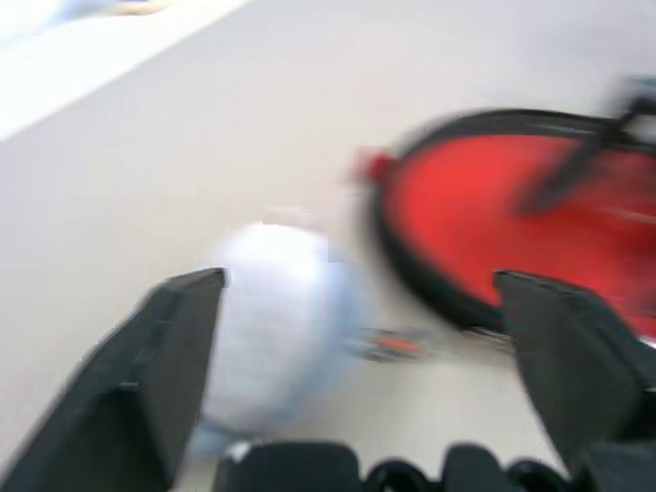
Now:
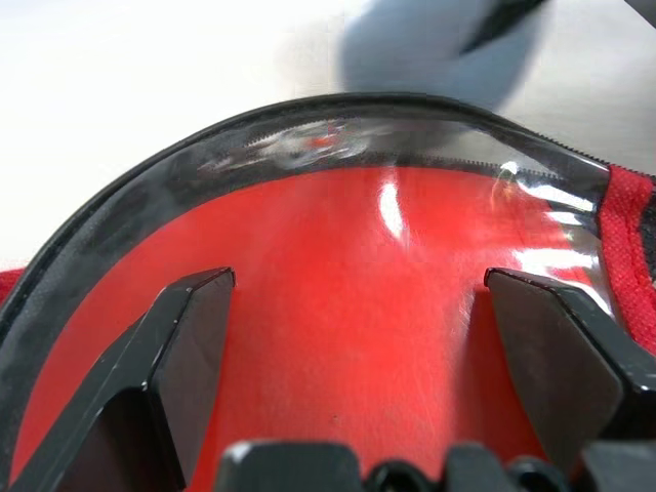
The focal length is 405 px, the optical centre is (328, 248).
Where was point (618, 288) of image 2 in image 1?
out of view
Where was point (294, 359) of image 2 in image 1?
[502, 208]
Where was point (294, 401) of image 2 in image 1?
[500, 222]
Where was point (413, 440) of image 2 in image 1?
[552, 245]
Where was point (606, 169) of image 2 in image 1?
out of view
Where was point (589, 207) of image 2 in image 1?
out of view
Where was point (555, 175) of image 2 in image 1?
out of view
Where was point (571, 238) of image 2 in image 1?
out of view
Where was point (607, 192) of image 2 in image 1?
out of view
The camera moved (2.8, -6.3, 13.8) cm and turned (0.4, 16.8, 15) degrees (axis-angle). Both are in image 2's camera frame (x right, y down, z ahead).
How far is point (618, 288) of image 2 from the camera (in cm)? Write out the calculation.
In image 1: out of view, so can't triangulate
Depth by eye ≈ 10.2 cm
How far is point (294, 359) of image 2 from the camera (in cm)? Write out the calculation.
In image 1: (502, 208)
Lens distortion: small
Without the rotation = (502, 208) rotated by (-0.4, -16.8, -15) degrees = (361, 188)
Disparity in y = 188 - 359 = -171 px
Pixels from centre = 188 - 248 = -60 px
Depth = (focal length * move down - pixels from centre * move ahead) / disparity = (405 * (-6.3) - (-60) * 13.8) / (-171) = (-2551.5 - (-828)) / (-171) = -1723.5 / (-171) = 10.1 cm
